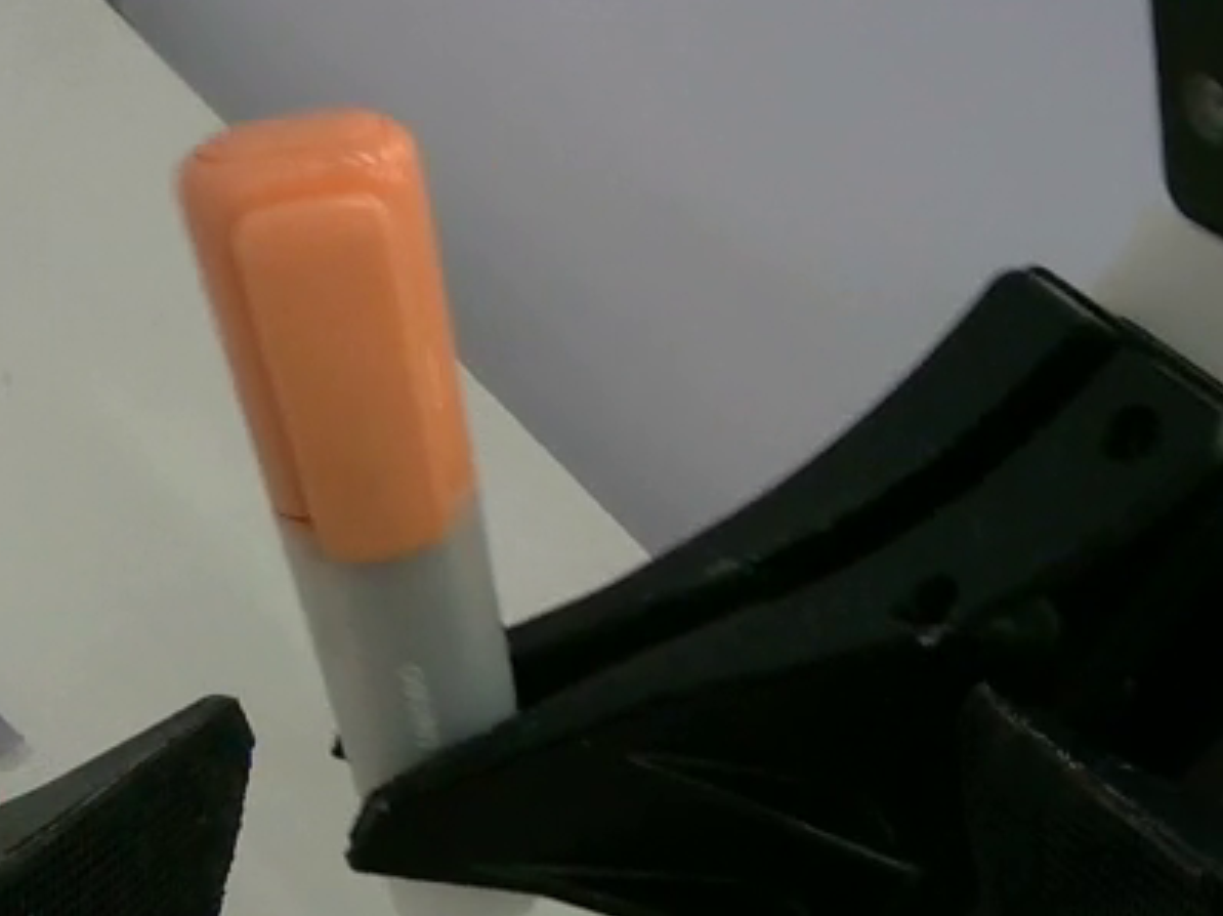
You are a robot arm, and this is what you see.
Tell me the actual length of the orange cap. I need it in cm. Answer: 4.7 centimetres.
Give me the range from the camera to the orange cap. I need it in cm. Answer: 11.2 centimetres.
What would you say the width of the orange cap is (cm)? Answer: 2.2 centimetres.
